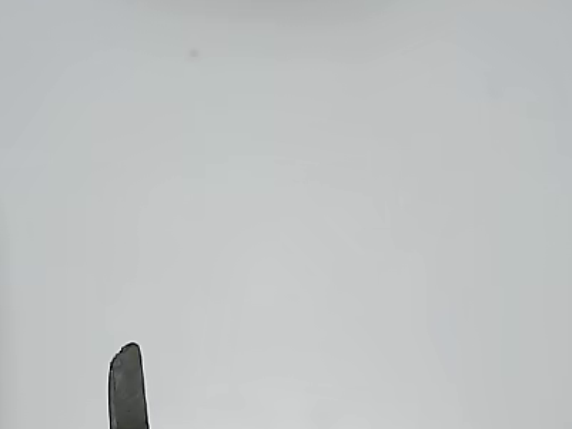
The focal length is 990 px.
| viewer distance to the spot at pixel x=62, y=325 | 32 centimeters. |
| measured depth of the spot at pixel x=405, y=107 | 37 centimeters. |
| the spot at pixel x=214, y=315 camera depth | 33 centimeters. |
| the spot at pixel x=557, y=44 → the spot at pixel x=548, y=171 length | 7 centimeters. |
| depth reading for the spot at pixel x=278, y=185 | 35 centimeters. |
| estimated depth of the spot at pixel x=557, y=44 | 39 centimeters. |
